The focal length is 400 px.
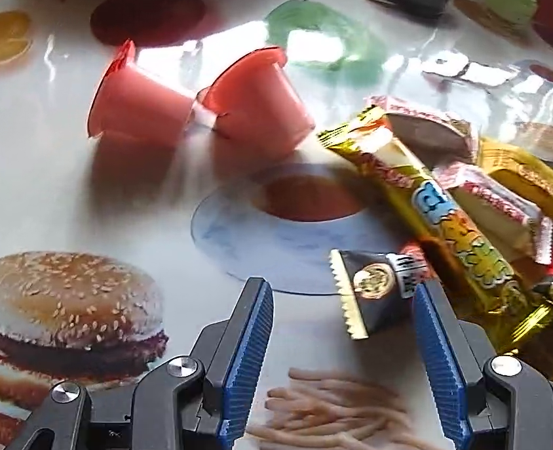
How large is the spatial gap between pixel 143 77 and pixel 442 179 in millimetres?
151

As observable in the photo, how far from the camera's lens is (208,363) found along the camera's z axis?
85 millimetres

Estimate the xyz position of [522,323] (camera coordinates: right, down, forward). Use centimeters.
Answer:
(10.3, 4.5, 14.6)

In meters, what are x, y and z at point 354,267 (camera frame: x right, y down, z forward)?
(0.028, 0.016, 0.144)

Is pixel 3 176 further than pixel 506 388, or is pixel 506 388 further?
pixel 3 176

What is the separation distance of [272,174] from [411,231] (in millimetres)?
70

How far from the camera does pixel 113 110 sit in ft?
0.52

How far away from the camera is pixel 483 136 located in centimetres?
21.0

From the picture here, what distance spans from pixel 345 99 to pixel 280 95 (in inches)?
2.49

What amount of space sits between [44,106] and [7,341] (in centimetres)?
12.5

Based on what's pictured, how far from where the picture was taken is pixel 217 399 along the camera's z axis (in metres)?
0.08

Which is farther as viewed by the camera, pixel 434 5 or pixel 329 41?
pixel 434 5

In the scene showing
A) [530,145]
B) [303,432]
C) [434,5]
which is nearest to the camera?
[303,432]

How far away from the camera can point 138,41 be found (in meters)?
0.23

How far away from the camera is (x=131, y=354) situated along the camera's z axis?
13.7cm

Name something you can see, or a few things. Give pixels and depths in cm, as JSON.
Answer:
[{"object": "long gold bar", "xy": [447, 227], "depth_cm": 15.7}, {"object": "black packet", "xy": [375, 291], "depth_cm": 13.6}]

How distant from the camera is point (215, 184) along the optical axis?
7.10 inches

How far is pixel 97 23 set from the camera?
0.23 m
